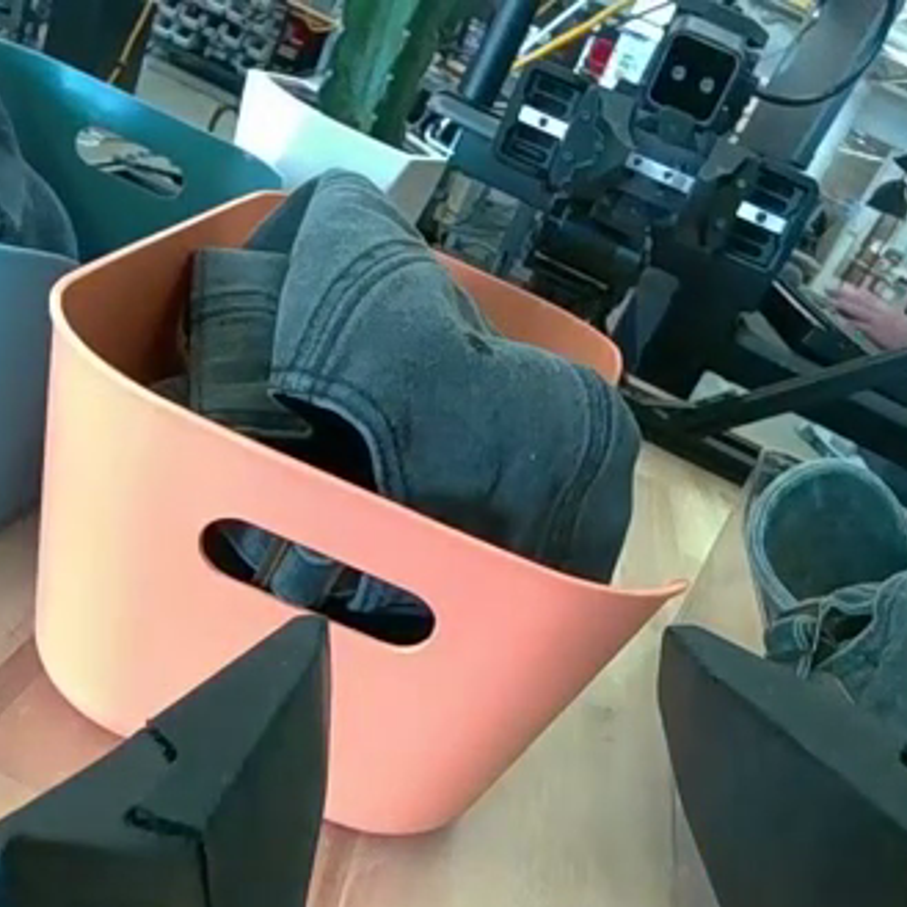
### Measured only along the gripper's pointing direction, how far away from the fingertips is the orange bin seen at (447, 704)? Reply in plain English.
The approach-axis offset between the TCP and the orange bin seen at (447, 704) is 4.3 inches.

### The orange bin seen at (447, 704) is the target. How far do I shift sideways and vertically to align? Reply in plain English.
The gripper is lined up with the orange bin seen at (447, 704) once it moves 0.2 inches left and 3.0 inches down.

